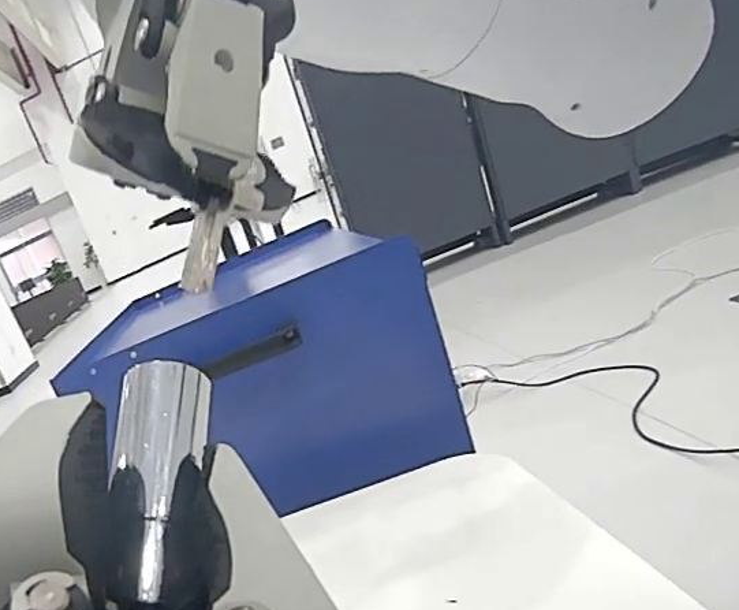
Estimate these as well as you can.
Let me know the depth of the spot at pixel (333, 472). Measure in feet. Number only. 2
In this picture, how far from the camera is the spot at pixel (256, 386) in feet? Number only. 2
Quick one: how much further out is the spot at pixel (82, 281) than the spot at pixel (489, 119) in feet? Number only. 11
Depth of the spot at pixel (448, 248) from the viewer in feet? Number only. 15
